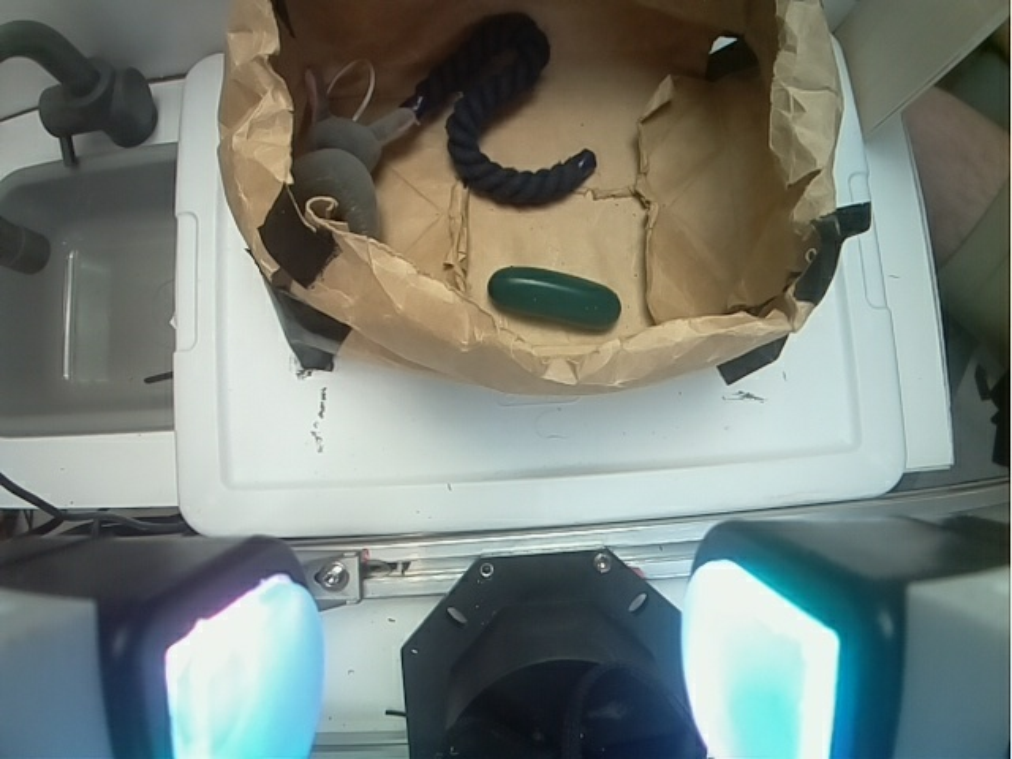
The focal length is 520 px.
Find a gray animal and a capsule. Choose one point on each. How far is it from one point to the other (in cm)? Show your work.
Gray animal: pixel (337, 173), depth ≈ 25.9 cm
Capsule: pixel (554, 298), depth ≈ 27.5 cm
Gap in the image plane ≈ 12.6 cm
Depth gap = 27.5 − 25.9 = 1.6 cm
Distance = √(gap in the image plane² + depth gap²) = √(12.6² + 1.6²) = 12.7 cm
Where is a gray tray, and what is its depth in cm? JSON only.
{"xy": [81, 301], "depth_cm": 30.7}
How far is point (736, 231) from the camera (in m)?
0.29
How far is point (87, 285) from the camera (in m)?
0.31
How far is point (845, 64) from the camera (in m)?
0.30
